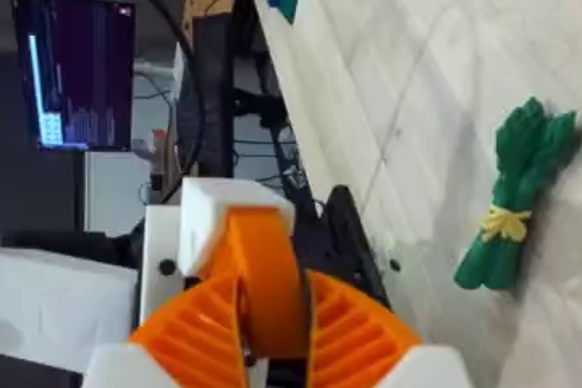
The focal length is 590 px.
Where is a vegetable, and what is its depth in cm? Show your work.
Pixel: (516, 194)
Edge pixels: (469, 288), (549, 112)
Span in the image = sqrt((549 - 469)^2 + (288 - 112)^2) = 193 px
Real span ≈ 9.7 cm
Distance = focal length * real span / span in the image = 590 * 9.7 / 193 = 29.7 cm
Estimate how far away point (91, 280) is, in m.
0.292
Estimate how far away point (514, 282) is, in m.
0.320
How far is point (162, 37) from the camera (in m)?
2.358
